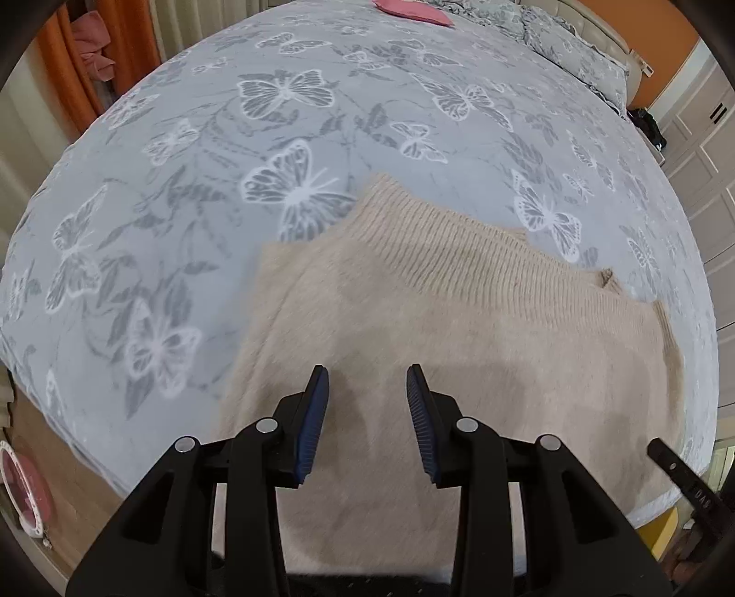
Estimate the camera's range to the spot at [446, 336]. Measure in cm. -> The depth is 16 centimeters.
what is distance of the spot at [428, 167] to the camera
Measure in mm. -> Somewhere near 247 millimeters.
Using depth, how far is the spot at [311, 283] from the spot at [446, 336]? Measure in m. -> That's roughly 0.08 meters.
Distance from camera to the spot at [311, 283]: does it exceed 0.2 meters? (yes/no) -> no
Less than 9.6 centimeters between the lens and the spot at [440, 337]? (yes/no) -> no
